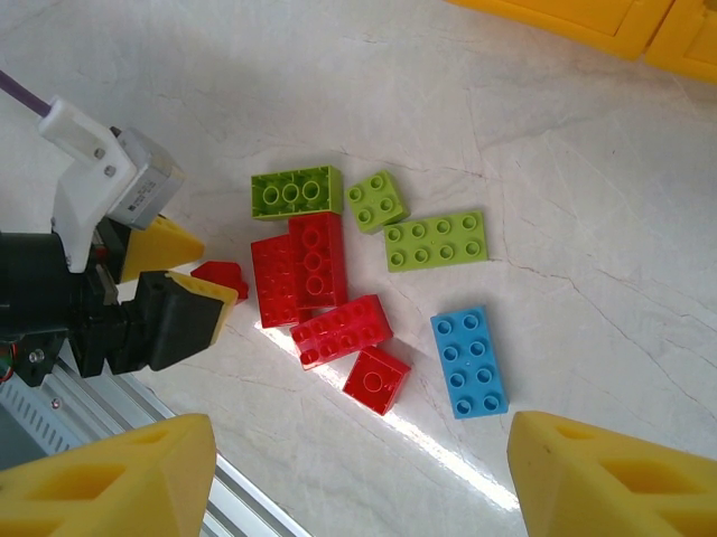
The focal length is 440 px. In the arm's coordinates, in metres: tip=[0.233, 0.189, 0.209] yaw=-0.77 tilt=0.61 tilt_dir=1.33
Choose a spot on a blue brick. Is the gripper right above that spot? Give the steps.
Blue brick: pixel (462, 335)
Where the gripper would land: (462, 344)
Gap right in the picture ≈ 0.000 m
Gap up in the picture ≈ 0.006 m
Picture right, in the arm's axes = (cos(yaw), sin(yaw)) = (cos(-0.77), sin(-0.77)) = (0.718, -0.696)
Picture up, in the arm's axes = (-sin(yaw), cos(yaw)) = (0.696, 0.718)
Move = gap right * picture right + gap up * picture up = 0.000 * (0.718, -0.696) + 0.006 * (0.696, 0.718) = (0.004, 0.004) m
Target = tip + move = (0.233, 0.189) + (0.004, 0.004) = (0.237, 0.193) m
Length of the move = sqrt(0.004^2 + 0.004^2) = 0.006 m
Lined up (within 0.02 m)? 0.006 < 0.02, so yes
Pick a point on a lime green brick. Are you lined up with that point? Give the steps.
Lime green brick: pixel (376, 204)
Where the gripper would land: (462, 344)
Gap right in the picture ≈ -0.051 m
Gap up in the picture ≈ 0.088 m
Picture right, in the arm's axes = (cos(yaw), sin(yaw)) = (cos(-0.77), sin(-0.77)) = (0.718, -0.696)
Picture up, in the arm's axes = (-sin(yaw), cos(yaw)) = (0.696, 0.718)
Move = gap right * picture right + gap up * picture up = -0.051 * (0.718, -0.696) + 0.088 * (0.696, 0.718) = (0.025, 0.099) m
Target = tip + move = (0.233, 0.189) + (0.025, 0.099) = (0.258, 0.288) m
Length of the move = sqrt(0.025^2 + 0.099^2) = 0.102 m
Lined up (within 0.02 m)? 0.102 >= 0.02, so no
